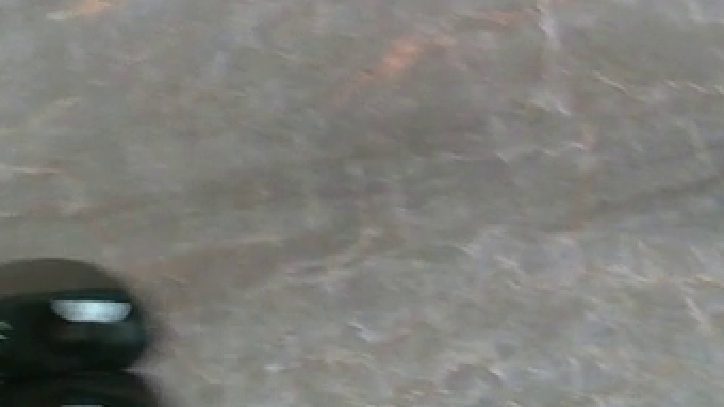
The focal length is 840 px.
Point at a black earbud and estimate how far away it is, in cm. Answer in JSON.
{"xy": [33, 318], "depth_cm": 14.1}
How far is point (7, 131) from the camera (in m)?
0.39
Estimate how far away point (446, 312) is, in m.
0.30
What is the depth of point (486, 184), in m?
0.31
